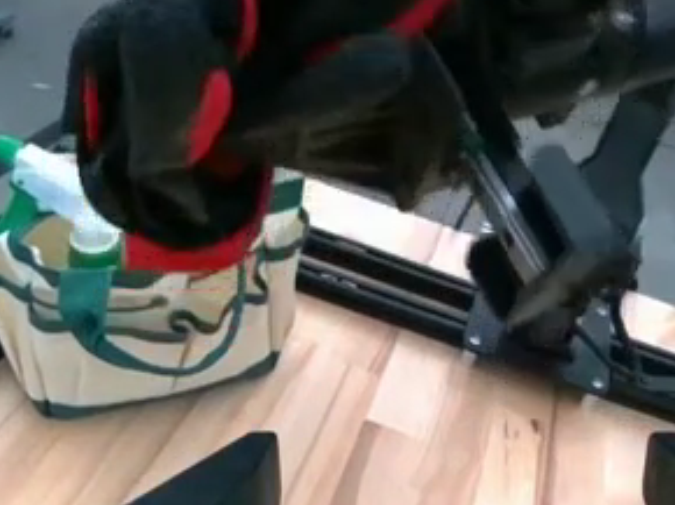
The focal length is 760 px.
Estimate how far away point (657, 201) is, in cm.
303.0
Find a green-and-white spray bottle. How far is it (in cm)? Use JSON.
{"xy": [47, 175], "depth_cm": 41.3}
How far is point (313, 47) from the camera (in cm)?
18.9
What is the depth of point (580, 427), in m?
0.613
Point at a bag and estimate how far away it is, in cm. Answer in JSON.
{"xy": [119, 336], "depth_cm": 42.4}
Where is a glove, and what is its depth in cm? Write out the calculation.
Pixel: (259, 66)
Edge pixels: (68, 94), (455, 94)
Span in the image = 455 − 68 = 387 px
Real span ≈ 10.6 cm
Distance = focal length × real span ÷ span in the image = 760 × 10.6 ÷ 387 = 20.8 cm
